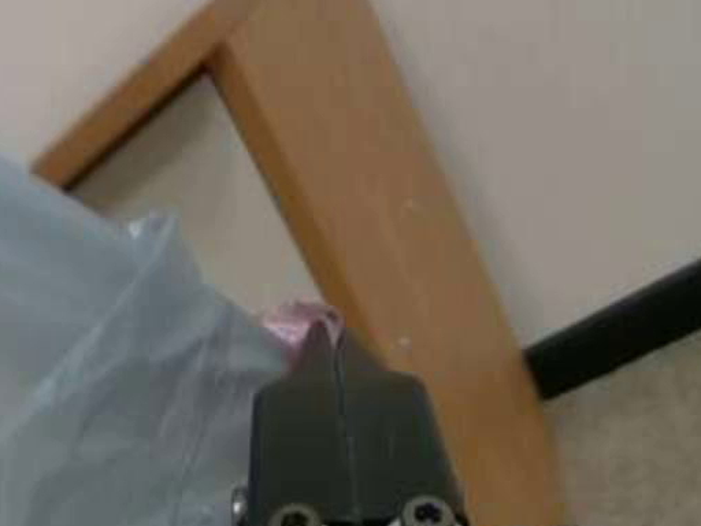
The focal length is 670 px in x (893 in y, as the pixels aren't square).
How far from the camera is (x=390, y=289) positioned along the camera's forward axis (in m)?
0.378

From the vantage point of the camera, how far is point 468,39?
0.651 metres

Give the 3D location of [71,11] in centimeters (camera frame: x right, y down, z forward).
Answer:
(-28.4, -19.2, 65.9)

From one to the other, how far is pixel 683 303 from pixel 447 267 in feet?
1.023

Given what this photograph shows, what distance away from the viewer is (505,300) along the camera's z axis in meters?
0.740

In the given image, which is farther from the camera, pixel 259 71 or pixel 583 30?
pixel 583 30

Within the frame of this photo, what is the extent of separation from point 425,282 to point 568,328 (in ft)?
1.141

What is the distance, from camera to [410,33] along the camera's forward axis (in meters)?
0.649

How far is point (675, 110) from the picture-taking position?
66.5 cm

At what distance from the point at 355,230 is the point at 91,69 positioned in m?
0.445

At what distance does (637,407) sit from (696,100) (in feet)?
0.734

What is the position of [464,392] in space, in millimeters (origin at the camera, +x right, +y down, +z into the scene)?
(75, 65, 451)

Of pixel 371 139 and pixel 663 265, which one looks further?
pixel 663 265

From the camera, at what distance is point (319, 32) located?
16.83 inches

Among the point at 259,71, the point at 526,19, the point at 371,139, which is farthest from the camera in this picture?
the point at 526,19

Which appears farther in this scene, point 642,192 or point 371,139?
point 642,192

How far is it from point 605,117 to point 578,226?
3.46 inches

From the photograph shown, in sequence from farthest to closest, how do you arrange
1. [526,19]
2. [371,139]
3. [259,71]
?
1. [526,19]
2. [371,139]
3. [259,71]

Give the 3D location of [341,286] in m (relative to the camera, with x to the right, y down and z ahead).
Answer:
(-0.005, 0.009, 0.323)

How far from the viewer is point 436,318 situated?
1.465ft

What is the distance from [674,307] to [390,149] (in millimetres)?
378

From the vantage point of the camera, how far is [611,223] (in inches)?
27.87

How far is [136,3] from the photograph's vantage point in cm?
65.3
